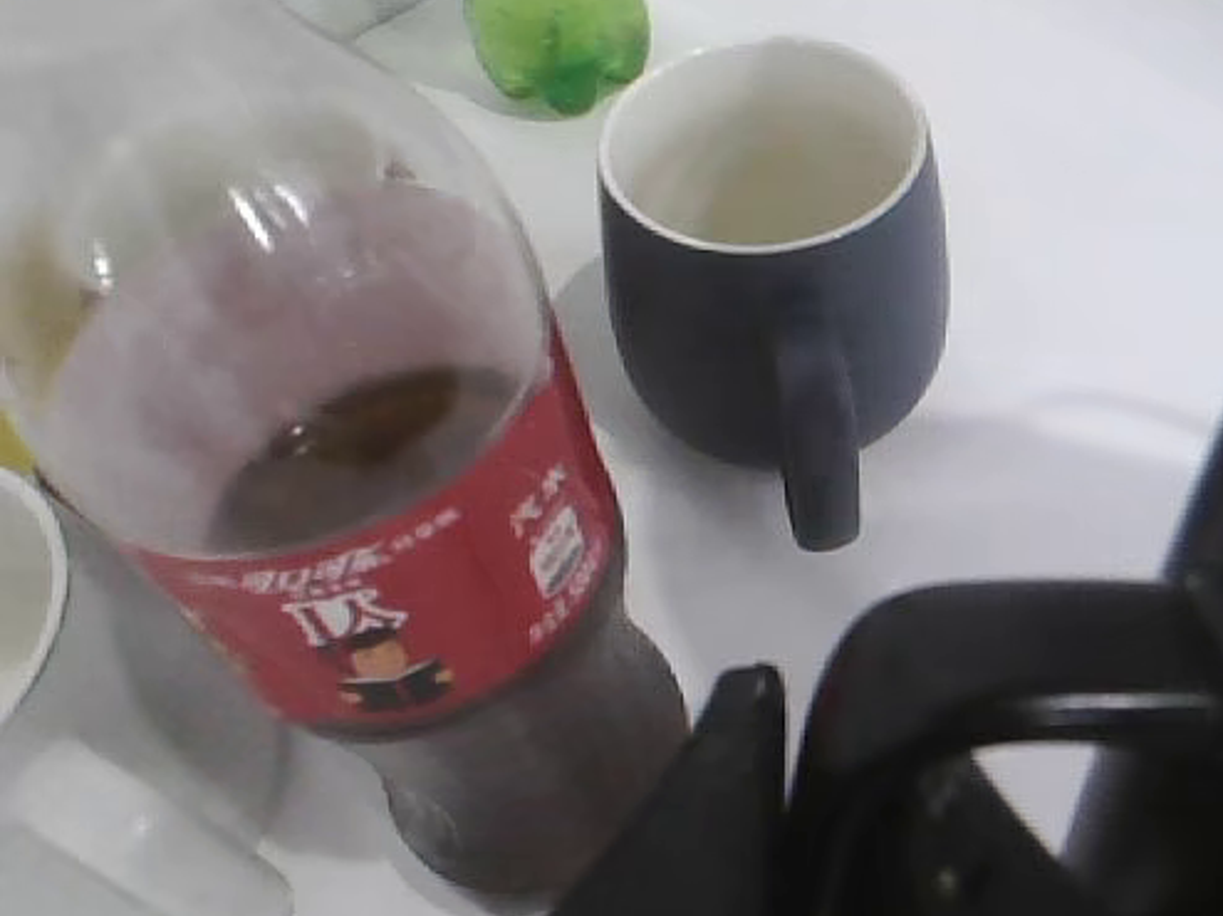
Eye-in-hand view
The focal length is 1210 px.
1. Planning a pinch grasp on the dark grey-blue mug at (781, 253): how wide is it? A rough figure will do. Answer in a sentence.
A gripper closing on the dark grey-blue mug at (781, 253) needs an opening of about 8 centimetres.
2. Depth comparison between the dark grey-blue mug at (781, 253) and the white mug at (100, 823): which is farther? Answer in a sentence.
When the dark grey-blue mug at (781, 253) and the white mug at (100, 823) are compared by camera distance, the farther is the dark grey-blue mug.
